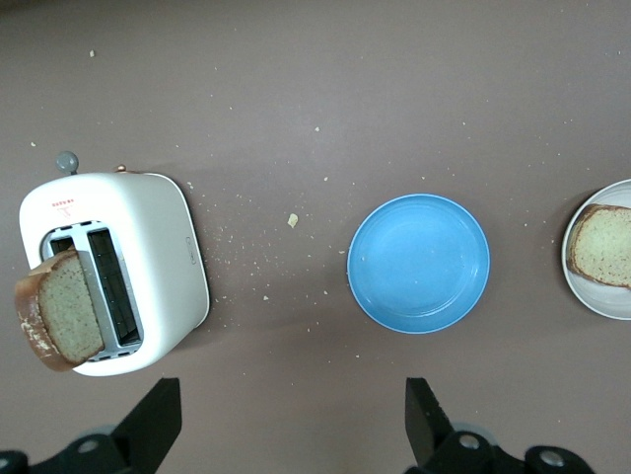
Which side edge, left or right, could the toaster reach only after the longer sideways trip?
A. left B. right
B
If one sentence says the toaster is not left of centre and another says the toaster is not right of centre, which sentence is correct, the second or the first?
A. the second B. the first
A
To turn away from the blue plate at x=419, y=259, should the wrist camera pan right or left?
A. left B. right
A
